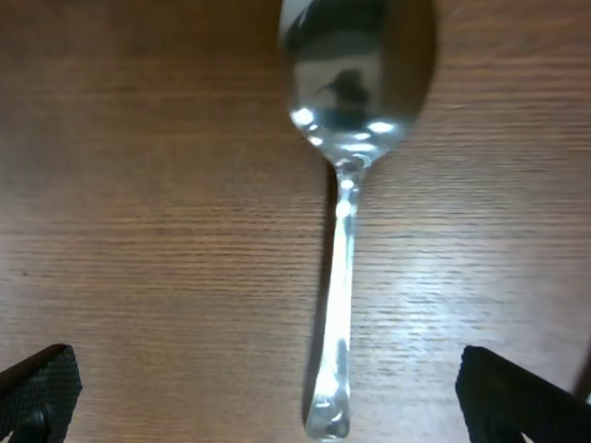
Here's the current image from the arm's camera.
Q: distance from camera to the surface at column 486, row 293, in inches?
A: 5.9 inches
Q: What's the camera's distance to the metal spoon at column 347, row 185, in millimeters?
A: 125 millimeters
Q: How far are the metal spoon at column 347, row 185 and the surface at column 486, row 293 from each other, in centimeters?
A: 6.8 centimeters
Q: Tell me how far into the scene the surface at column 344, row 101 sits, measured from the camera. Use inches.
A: 4.3 inches
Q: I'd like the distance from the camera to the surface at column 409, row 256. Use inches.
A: 5.6 inches
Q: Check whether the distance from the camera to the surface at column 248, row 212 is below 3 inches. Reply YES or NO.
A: NO
